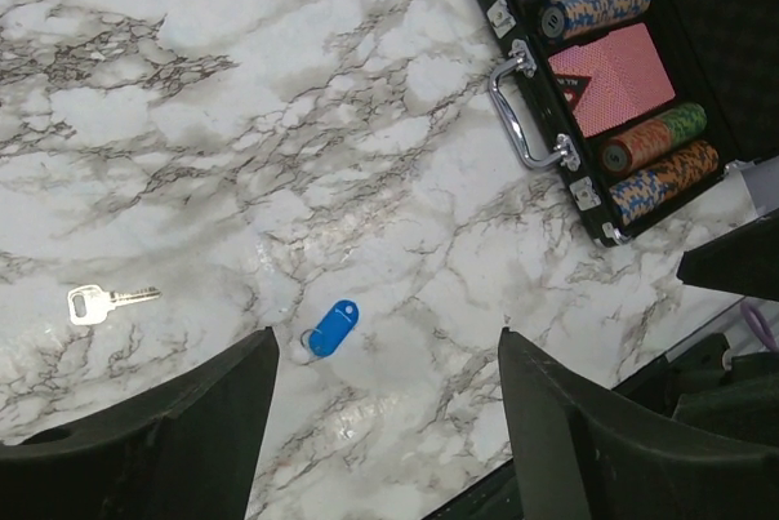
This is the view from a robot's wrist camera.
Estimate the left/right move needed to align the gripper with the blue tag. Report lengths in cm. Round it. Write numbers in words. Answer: four centimetres left
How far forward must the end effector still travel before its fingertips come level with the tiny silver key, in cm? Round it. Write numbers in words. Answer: eleven centimetres
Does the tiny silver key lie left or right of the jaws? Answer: left
